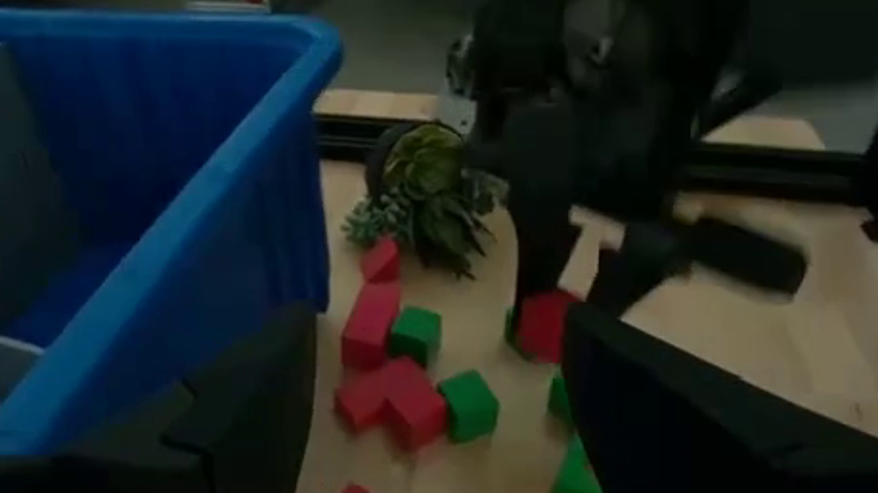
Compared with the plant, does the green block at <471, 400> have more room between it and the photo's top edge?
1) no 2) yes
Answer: 2)
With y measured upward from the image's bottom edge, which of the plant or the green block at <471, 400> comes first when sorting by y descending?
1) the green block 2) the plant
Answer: 2)
